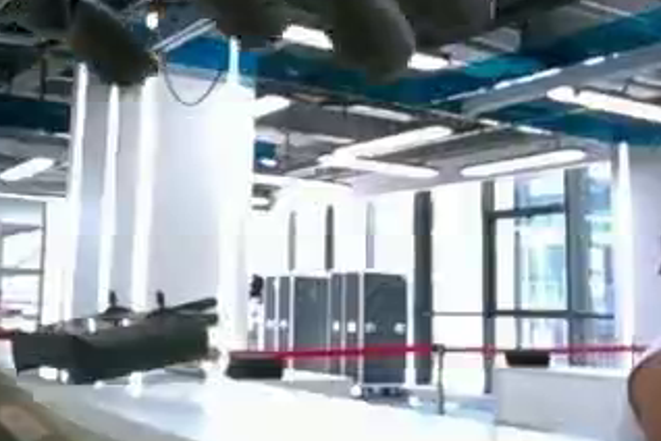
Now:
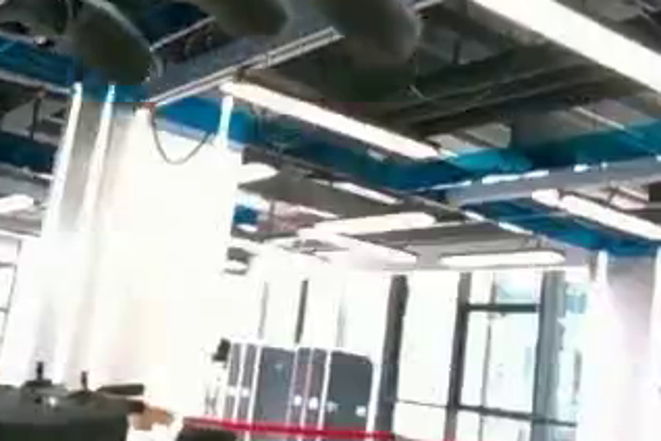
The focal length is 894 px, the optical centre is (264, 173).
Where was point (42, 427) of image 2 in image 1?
[129, 345]
